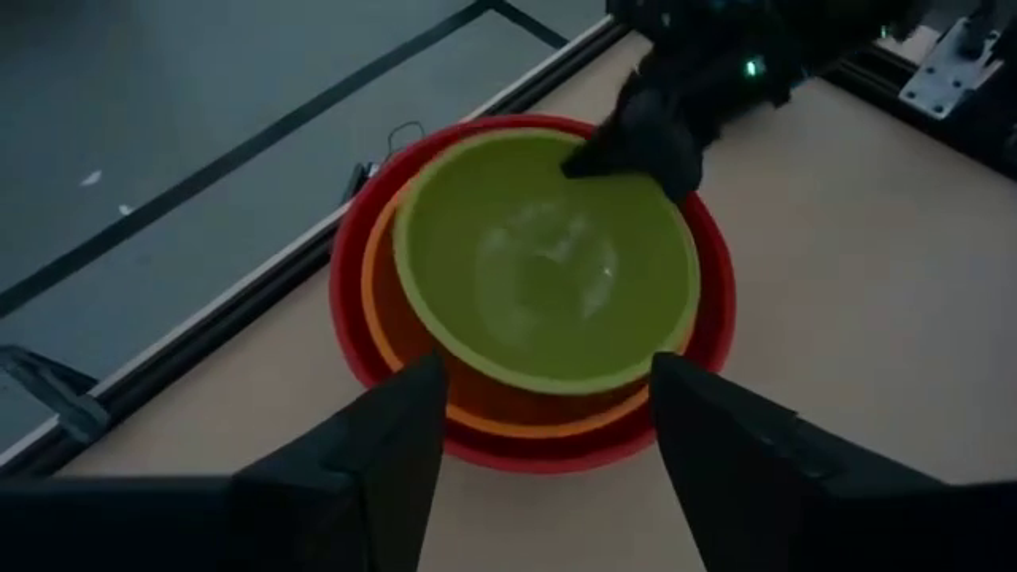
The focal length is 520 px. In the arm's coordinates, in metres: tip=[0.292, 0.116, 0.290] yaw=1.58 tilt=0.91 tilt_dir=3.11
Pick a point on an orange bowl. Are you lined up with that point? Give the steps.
Orange bowl: at (479, 417)
Going straight down, the gripper lands at: (503, 541)
Offset right in the picture ≈ -0.018 m
Offset up in the picture ≈ 0.056 m
Picture right, in the arm's axes = (cos(yaw), sin(yaw)) = (cos(1.58), sin(1.58)) = (-0.009, 1.000)
Picture up, in the arm's axes = (-sin(yaw), cos(yaw)) = (-1.000, -0.009)
Move = offset right × picture right + offset up × picture up = -0.018 × (-0.009, 1.000) + 0.056 × (-1.000, -0.009) = (-0.056, -0.019) m
Goal = tip + move = (0.292, 0.116) + (-0.056, -0.019) = (0.236, 0.097) m
Length of the move = √((-0.056)² + (-0.019)²) = 0.059 m
Lined up (within 0.02 m)? 0.059 ≥ 0.02, so no
